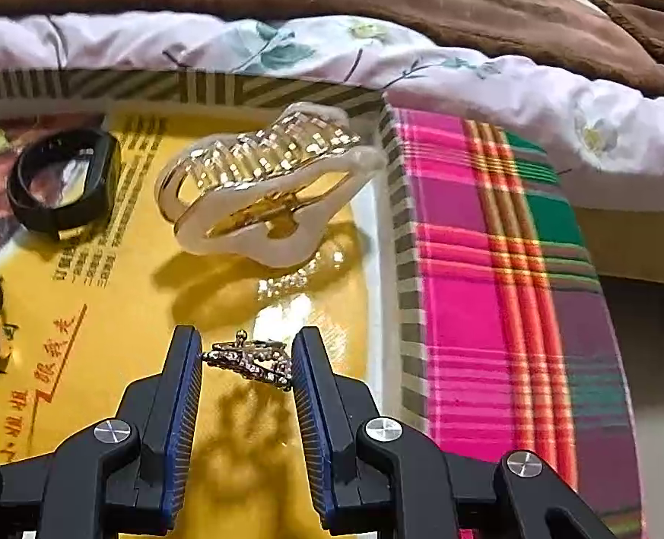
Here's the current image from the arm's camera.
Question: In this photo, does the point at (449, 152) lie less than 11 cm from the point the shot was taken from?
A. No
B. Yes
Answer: A. No

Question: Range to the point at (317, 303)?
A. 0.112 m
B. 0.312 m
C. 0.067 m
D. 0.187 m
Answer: D. 0.187 m

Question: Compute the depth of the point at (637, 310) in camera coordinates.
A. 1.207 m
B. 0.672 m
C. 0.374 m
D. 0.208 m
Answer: B. 0.672 m

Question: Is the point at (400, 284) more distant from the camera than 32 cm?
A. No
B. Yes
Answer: A. No

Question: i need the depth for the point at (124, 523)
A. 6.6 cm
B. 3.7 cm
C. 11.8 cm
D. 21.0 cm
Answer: A. 6.6 cm

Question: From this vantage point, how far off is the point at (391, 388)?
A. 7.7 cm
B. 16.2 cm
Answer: B. 16.2 cm

